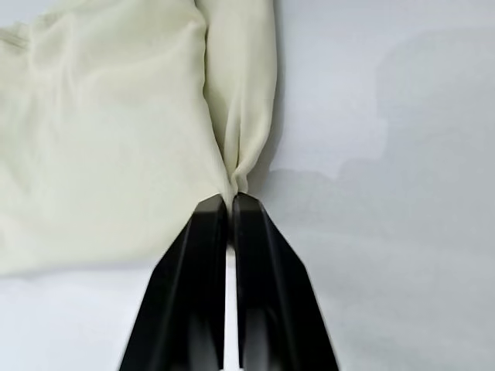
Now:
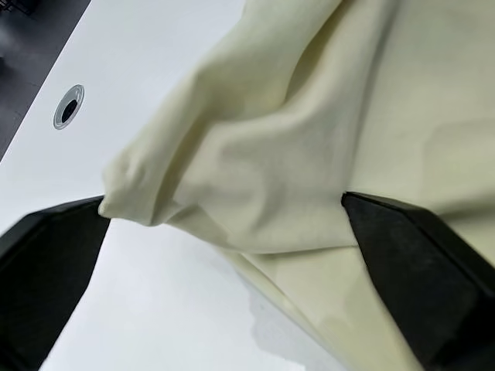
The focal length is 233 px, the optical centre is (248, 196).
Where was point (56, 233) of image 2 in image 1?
on the gripper
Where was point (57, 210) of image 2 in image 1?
on the gripper
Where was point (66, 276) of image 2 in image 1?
on the gripper
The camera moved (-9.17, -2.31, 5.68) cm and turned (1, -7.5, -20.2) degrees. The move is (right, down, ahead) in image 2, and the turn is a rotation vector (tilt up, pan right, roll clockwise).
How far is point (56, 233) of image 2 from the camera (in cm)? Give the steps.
Match in image 1: it moves with the camera, so can't triangulate
Estimated depth ≈ 6.6 cm
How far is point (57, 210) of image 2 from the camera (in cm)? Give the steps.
Match in image 1: it moves with the camera, so can't triangulate
Estimated depth ≈ 6.8 cm
